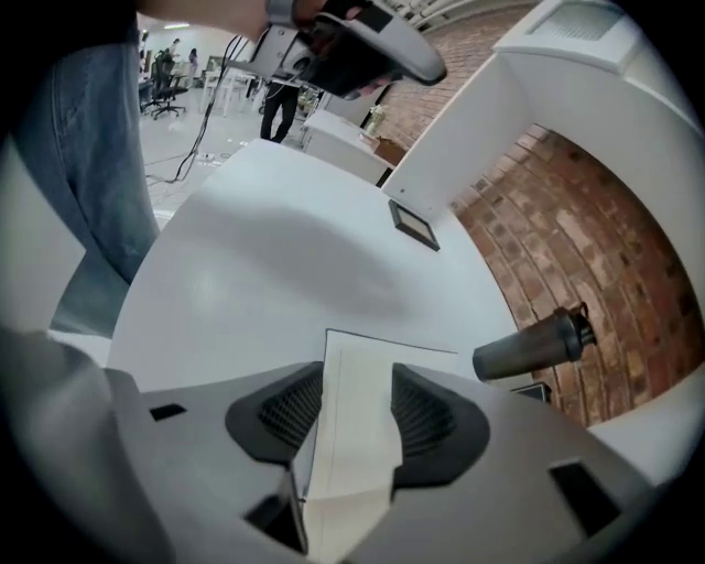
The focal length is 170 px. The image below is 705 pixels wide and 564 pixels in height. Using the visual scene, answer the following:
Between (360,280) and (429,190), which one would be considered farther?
(429,190)

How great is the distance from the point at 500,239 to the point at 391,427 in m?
0.548

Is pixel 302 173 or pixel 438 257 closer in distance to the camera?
pixel 302 173

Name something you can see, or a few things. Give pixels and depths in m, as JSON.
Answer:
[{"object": "book", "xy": [380, 351], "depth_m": 0.164}]

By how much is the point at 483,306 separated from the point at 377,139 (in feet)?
3.398

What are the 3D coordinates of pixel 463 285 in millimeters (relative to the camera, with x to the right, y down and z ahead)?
(289, 8, 400)

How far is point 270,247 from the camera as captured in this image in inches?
7.07

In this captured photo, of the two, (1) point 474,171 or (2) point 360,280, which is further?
(1) point 474,171

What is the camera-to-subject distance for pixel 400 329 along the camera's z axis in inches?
8.45

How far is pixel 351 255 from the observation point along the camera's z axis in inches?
9.54

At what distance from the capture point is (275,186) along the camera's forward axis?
239mm

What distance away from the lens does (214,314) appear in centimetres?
11.7

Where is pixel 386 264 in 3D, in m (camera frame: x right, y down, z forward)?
(0.051, -0.030, 0.271)

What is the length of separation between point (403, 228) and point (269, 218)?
284 mm

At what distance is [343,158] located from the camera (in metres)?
0.820

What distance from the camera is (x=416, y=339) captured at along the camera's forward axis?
221 millimetres

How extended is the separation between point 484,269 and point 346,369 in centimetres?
43.3

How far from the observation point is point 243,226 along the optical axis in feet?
0.572
